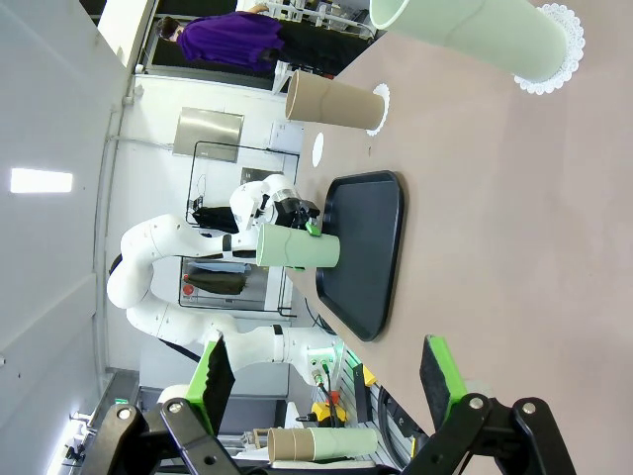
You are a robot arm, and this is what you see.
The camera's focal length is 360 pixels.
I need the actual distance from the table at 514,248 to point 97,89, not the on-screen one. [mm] 3773 mm.
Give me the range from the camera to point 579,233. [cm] 22 cm.
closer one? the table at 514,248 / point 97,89 The table at 514,248.
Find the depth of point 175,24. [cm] 200 cm.
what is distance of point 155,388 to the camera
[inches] 156 in.
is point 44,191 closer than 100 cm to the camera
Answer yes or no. No.
